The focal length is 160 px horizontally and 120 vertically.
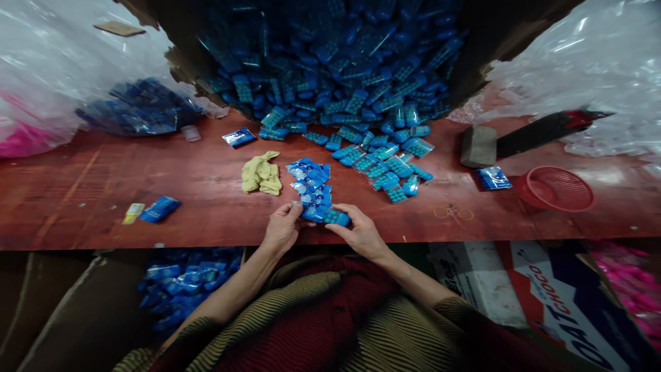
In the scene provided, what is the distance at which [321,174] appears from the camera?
15.79 inches

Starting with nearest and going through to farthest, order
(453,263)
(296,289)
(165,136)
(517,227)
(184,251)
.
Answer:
1. (296,289)
2. (517,227)
3. (165,136)
4. (184,251)
5. (453,263)

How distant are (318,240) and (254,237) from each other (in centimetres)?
13.5

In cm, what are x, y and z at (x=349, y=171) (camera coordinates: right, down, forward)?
(5.9, -5.1, 40.7)

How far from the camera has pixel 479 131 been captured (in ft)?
1.391

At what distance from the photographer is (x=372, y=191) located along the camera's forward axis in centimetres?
38.6

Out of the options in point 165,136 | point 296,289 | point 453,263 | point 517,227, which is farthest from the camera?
point 453,263

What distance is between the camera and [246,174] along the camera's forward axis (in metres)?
0.377

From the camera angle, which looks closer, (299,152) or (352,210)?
(352,210)

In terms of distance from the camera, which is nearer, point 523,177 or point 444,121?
point 523,177

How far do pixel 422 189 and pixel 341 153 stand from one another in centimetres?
22.9

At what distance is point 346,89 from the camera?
0.423 m

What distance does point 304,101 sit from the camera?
0.413 meters

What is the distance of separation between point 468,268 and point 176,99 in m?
1.314

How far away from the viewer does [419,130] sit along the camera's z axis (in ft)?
1.409

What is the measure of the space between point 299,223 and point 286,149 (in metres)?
0.257

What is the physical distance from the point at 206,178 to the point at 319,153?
0.961 ft

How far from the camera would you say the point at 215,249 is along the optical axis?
50.7cm

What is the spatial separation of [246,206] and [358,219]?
257 millimetres

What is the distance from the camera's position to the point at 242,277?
245mm

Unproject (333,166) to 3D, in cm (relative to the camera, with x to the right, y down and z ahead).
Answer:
(2.0, -6.8, 41.4)

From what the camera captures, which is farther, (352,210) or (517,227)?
(517,227)

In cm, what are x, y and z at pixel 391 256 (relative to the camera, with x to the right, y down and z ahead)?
(10.2, 14.3, 25.4)
